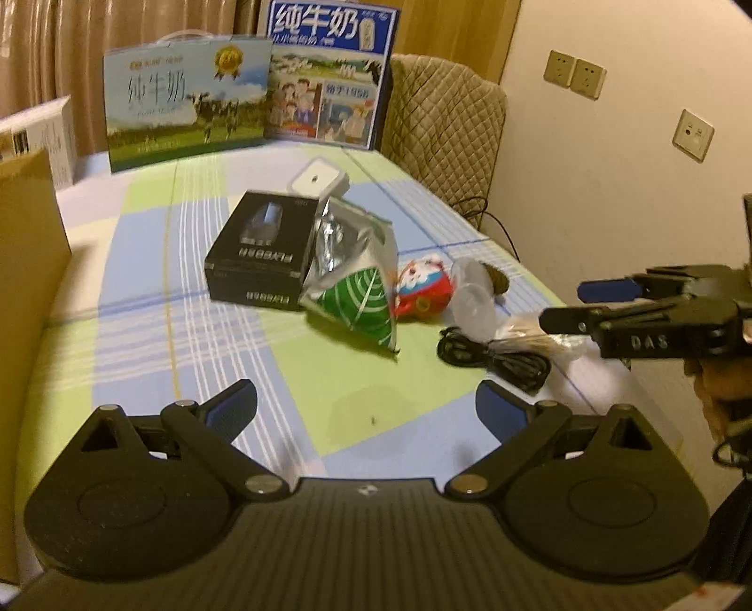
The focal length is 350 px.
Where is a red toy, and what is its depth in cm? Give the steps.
Position in the image: (423, 292)
Edges: (424, 257), (424, 320)
Apparent size = 320 - 257 = 63 px
Real size ~ 5.4 cm
Distance = focal length * real size / apparent size = 350 * 5.4 / 63 = 30.0 cm
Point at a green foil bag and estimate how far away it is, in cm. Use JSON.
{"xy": [356, 292], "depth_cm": 26.9}
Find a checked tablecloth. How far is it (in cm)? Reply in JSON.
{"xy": [140, 301], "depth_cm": 26.3}
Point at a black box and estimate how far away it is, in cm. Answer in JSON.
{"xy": [258, 254], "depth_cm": 26.7}
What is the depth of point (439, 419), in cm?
23.1
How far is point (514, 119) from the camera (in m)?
0.828
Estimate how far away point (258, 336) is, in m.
0.263
